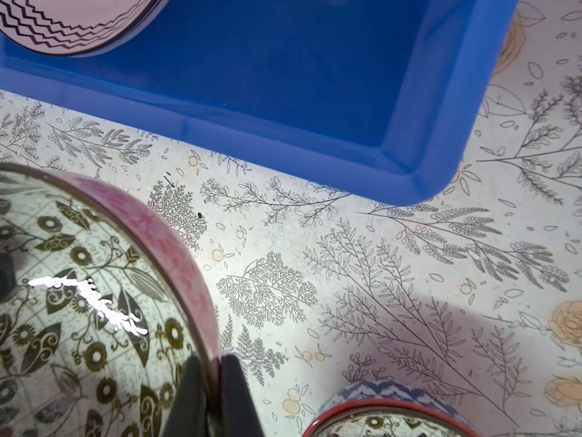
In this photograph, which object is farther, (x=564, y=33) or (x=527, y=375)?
(x=527, y=375)

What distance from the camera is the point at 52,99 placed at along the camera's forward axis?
15.4 centimetres

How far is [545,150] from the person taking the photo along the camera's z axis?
0.731 ft

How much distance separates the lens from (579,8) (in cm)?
20.6

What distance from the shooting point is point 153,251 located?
7.5 centimetres

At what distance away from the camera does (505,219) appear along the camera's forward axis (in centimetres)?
23.4

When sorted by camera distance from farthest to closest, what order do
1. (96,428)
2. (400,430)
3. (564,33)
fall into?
(400,430), (564,33), (96,428)

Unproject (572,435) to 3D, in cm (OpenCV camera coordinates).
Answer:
(15.8, 11.7, 25.5)

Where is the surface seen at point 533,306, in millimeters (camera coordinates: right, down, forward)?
(137, 46, 242)

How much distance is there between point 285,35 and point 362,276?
0.526 feet

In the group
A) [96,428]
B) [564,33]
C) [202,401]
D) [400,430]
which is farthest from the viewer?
[400,430]

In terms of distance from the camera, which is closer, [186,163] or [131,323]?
[131,323]

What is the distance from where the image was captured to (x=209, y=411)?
7.8cm

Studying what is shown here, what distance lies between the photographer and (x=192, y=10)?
8.78 inches

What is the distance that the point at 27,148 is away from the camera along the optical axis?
10.83 inches

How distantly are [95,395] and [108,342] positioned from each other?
0.02 metres

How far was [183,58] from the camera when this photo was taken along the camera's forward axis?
0.757 ft

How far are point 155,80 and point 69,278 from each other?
0.540ft

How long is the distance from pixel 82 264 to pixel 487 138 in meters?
0.23

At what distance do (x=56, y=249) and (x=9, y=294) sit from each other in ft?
0.09

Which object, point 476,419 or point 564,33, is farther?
point 476,419

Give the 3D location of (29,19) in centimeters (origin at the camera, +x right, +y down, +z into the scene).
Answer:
(-19.1, -13.7, 20.3)

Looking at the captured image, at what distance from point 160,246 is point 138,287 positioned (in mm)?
62
